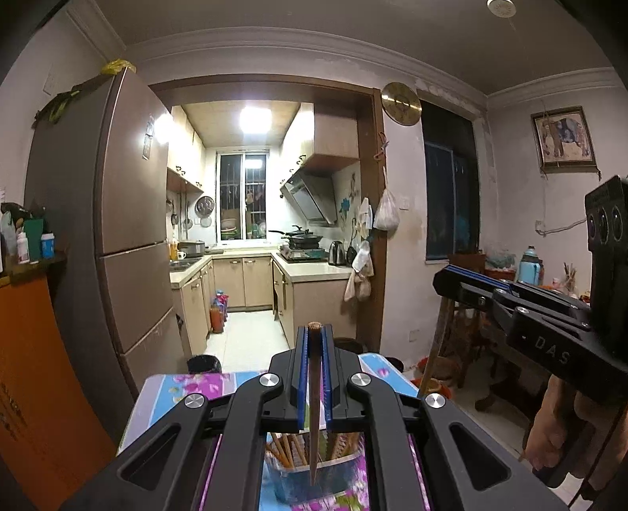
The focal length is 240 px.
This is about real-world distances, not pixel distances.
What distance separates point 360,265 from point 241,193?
2.476m

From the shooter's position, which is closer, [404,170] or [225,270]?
[404,170]

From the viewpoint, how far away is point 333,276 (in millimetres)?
1762

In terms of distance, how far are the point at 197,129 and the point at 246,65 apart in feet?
5.061

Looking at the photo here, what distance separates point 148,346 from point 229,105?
2.157 m

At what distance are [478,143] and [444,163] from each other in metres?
0.633

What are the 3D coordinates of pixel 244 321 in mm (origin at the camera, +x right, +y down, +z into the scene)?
(-837, 790, 2771)

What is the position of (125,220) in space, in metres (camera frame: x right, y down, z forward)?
(-0.680, -0.135, 0.684)

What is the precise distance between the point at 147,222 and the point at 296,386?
3.529 feet

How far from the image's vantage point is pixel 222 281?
2.934 meters

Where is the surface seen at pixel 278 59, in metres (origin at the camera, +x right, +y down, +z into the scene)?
(-0.225, -1.282, 1.196)

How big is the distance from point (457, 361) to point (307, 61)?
2.451 meters

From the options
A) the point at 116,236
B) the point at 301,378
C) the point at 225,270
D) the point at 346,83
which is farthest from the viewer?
the point at 225,270

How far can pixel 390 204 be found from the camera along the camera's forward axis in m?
1.451

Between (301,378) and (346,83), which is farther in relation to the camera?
(346,83)

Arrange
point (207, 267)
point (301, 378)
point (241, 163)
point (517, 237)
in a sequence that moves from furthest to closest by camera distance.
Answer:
point (241, 163) → point (207, 267) → point (517, 237) → point (301, 378)

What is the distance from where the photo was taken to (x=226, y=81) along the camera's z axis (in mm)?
1139

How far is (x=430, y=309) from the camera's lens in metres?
1.723

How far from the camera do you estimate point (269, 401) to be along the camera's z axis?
0.230 feet

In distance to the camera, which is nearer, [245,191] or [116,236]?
[116,236]

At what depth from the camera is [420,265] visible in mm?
1632

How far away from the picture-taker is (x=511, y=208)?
1670mm

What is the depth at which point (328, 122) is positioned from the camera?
1614 millimetres
